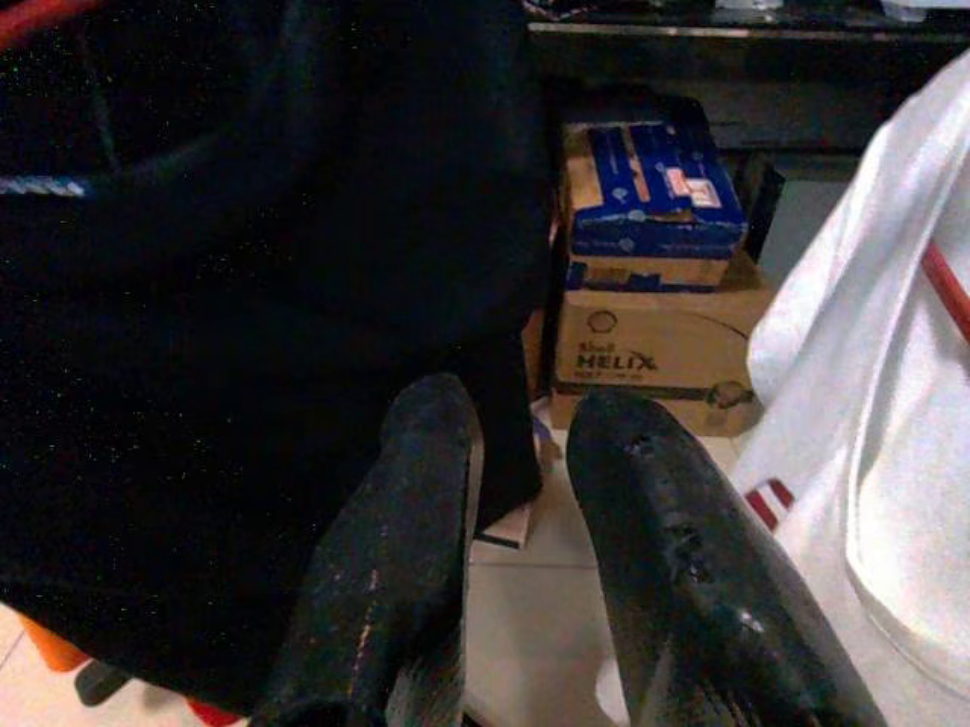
I'd like to know the distance between the cloth @ (854, 461) and the cardboard box @ (655, 218). A rough figure will do. 0.67 m
How wide should I open the fingers to get around the cardboard box @ (655, 218)? A rough figure will do. 0.25 m
Order the cloth @ (854, 461) and the cardboard box @ (655, 218) by distance to the camera: which is closest? the cloth
